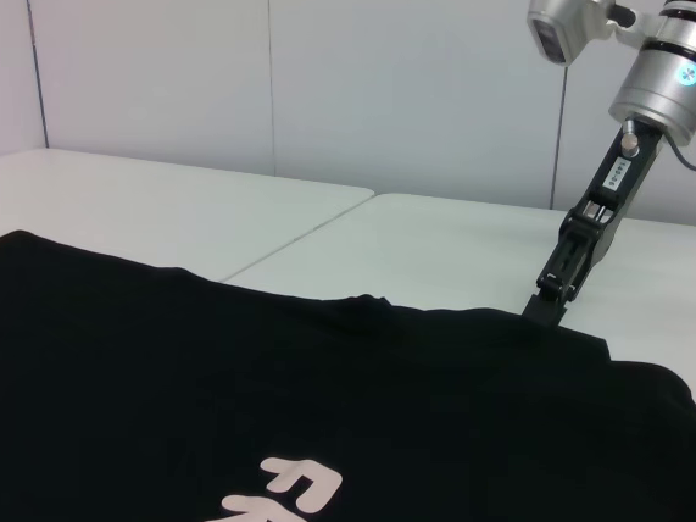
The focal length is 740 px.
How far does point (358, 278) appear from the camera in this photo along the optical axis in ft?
2.09

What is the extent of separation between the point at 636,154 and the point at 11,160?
2.853 feet

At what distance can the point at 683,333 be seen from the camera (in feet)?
1.75

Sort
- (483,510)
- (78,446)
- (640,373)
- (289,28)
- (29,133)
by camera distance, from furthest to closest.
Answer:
(29,133), (289,28), (640,373), (78,446), (483,510)

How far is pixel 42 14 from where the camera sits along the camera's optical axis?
1.05m

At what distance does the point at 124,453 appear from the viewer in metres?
0.40

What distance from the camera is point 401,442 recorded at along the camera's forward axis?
1.318 feet

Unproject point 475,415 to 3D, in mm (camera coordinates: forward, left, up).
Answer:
(425, -73, -88)

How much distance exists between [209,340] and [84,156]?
2.136 feet

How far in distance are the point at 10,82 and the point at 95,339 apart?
67.7 cm

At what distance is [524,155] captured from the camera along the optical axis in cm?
85.0

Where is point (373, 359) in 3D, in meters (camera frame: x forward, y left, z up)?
(0.489, -0.017, -0.065)

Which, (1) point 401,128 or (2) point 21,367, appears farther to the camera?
(1) point 401,128

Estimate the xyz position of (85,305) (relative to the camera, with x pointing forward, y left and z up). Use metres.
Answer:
(0.575, 0.202, -0.034)

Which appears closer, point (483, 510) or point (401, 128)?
point (483, 510)

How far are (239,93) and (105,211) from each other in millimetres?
255

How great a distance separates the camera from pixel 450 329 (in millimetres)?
525

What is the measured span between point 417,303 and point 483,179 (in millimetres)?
336

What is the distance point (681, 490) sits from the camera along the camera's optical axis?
0.36 m

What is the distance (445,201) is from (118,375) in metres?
0.49

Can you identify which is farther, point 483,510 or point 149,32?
point 149,32

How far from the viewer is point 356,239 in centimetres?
73.6

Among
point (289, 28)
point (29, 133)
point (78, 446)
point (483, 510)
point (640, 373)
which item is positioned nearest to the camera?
point (483, 510)
